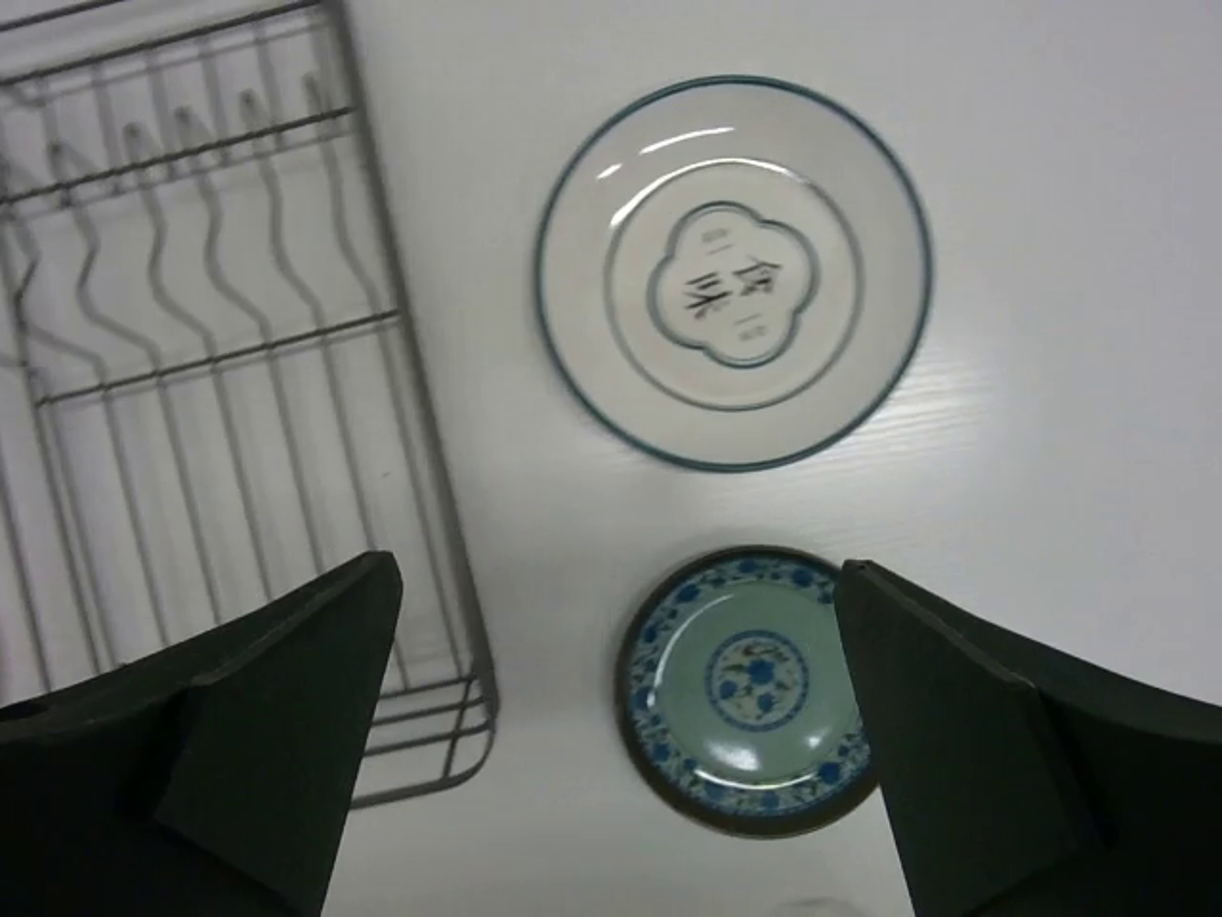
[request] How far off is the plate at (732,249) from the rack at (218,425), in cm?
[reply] 29.2 centimeters
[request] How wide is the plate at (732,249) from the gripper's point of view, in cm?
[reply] 20.6 centimeters
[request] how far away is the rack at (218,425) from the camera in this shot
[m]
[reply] 0.406 meters
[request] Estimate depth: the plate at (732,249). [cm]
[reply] 39.3 centimeters
